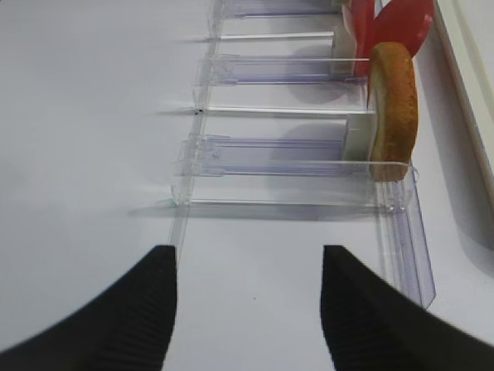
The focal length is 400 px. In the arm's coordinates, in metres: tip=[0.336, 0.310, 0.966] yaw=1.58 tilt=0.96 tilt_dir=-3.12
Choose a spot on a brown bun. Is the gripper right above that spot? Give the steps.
Brown bun: pixel (394, 109)
Where the gripper would land: (254, 368)
Gap right in the picture ≈ 0.089 m
Gap up in the picture ≈ 0.131 m
Picture right, in the arm's axes = (cos(yaw), sin(yaw)) = (cos(1.58), sin(1.58)) = (-0.009, 1.000)
Picture up, in the arm's axes = (-sin(yaw), cos(yaw)) = (-1.000, -0.009)
Move = gap right × picture right + gap up × picture up = 0.089 × (-0.009, 1.000) + 0.131 × (-1.000, -0.009) = (-0.132, 0.088) m
Target = tip + move = (0.336, 0.310) + (-0.132, 0.088) = (0.204, 0.398) m
Distance to move = √((-0.132)² + 0.088²) = 0.159 m
Lined up (within 0.02 m)? 0.159 ≥ 0.02, so no
